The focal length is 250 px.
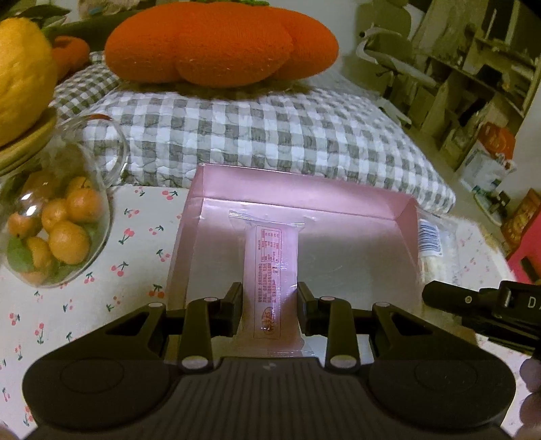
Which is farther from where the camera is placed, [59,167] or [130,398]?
[59,167]

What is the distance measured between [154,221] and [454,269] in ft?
0.882

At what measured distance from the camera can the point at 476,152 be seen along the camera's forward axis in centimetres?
112.0

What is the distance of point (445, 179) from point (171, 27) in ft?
5.267

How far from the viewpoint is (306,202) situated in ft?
0.889

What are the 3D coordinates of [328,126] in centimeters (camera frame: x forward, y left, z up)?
(29.3, -7.7, 13.1)

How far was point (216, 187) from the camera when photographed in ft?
0.818

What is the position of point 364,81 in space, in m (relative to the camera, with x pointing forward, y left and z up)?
(1.738, -0.811, 1.250)

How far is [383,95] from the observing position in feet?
5.101

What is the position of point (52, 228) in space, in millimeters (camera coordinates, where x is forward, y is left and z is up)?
(154, 182, 1)

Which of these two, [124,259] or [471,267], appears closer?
[124,259]

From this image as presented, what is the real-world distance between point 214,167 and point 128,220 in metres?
0.101

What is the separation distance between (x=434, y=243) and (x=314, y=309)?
0.416 ft

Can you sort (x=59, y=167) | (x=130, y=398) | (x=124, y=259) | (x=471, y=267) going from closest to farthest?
(x=130, y=398) < (x=59, y=167) < (x=124, y=259) < (x=471, y=267)

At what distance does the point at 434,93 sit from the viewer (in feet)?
4.957

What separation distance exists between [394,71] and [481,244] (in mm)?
1538

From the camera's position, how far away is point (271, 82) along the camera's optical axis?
12.36 inches

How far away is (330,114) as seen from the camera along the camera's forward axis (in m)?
0.311

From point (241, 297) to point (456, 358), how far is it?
0.103 meters

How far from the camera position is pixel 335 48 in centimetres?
28.4

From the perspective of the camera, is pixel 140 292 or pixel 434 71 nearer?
pixel 140 292

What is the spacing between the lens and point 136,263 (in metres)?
0.197

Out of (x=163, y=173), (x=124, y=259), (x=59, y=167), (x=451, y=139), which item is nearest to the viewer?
(x=59, y=167)
